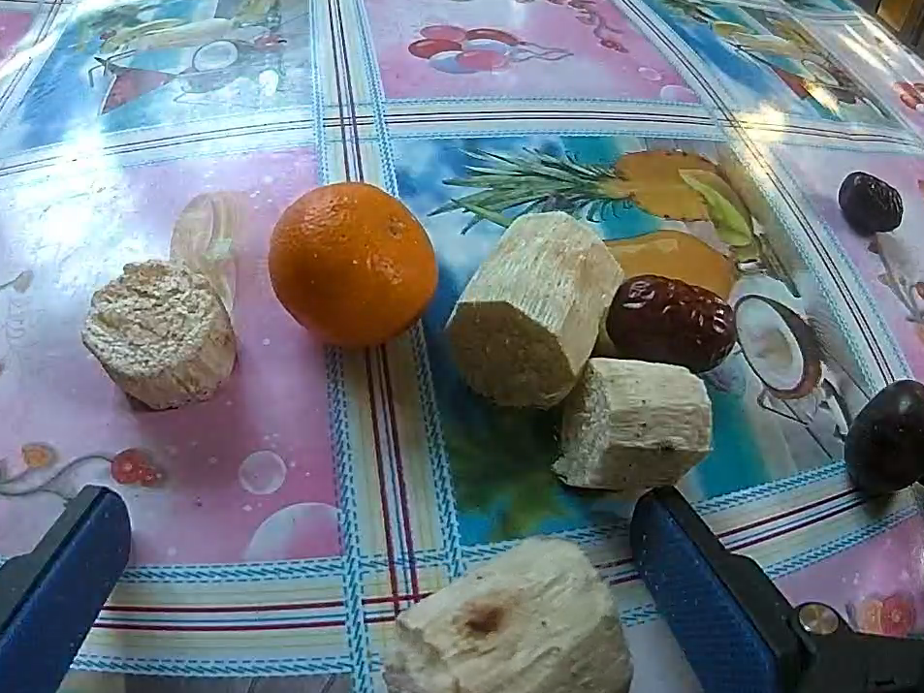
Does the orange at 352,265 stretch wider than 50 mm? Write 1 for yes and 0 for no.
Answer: 0
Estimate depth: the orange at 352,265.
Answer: about 117 mm
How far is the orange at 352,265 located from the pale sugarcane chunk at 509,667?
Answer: about 78 mm
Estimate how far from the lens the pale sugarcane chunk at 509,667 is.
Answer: about 66 mm
